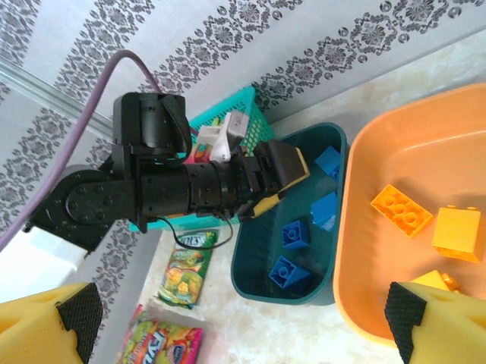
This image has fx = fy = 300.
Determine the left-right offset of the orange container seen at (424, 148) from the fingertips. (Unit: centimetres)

22 cm right.

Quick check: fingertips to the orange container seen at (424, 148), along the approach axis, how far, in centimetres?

About 27 cm.

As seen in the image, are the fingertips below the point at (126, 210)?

Yes.

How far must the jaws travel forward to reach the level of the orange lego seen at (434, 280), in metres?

About 0.13 m.

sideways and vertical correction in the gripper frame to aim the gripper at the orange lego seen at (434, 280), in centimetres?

17 cm right, 12 cm down.

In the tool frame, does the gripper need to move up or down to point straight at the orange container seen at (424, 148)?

Down.

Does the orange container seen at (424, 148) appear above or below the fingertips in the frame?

Above.

